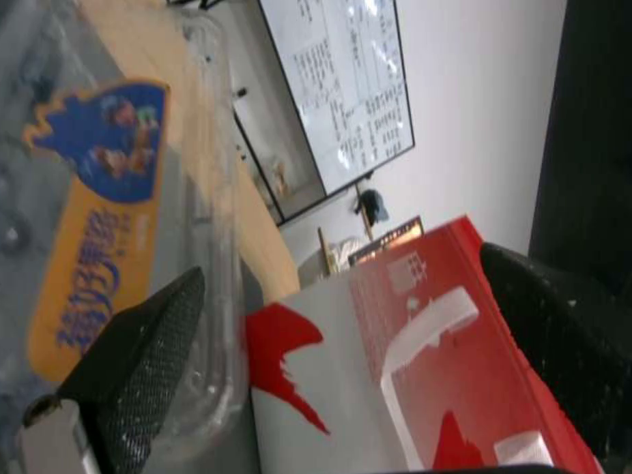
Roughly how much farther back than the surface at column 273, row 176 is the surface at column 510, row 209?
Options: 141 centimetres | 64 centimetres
64 centimetres

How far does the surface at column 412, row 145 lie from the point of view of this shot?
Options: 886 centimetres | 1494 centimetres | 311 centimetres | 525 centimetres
311 centimetres

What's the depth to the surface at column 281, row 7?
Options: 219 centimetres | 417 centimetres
219 centimetres

